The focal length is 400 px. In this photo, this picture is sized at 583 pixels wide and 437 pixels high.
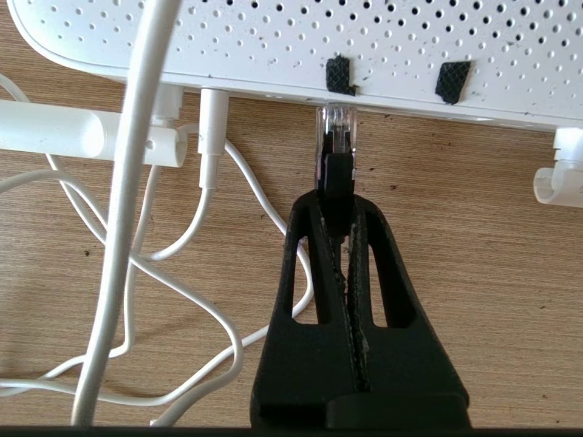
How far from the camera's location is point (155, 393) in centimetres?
16.9

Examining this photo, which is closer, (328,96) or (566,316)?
(328,96)

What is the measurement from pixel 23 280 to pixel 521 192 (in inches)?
7.78

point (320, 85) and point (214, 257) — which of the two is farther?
point (214, 257)

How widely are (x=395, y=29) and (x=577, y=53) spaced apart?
49mm

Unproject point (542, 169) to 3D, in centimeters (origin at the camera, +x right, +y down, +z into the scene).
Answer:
(8.5, -1.7, 13.0)

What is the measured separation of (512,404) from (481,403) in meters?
0.014

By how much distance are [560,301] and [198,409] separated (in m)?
0.161

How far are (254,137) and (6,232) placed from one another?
103 millimetres

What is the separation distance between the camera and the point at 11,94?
0.128m

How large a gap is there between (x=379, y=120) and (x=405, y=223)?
1.59 inches

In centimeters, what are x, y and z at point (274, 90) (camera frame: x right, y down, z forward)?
(-0.5, -3.5, 10.6)

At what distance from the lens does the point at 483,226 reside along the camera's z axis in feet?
0.492

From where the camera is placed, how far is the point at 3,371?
0.549 ft

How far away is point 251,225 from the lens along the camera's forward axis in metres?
0.150

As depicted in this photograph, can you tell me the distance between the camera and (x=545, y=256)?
15.3 centimetres

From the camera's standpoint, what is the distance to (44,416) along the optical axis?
0.173 metres

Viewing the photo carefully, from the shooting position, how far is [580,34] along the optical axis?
0.331 ft

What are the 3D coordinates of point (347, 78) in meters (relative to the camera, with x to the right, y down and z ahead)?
(0.015, -0.037, 0.103)

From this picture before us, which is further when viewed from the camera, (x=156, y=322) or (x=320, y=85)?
(x=156, y=322)

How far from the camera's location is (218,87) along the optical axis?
0.350ft
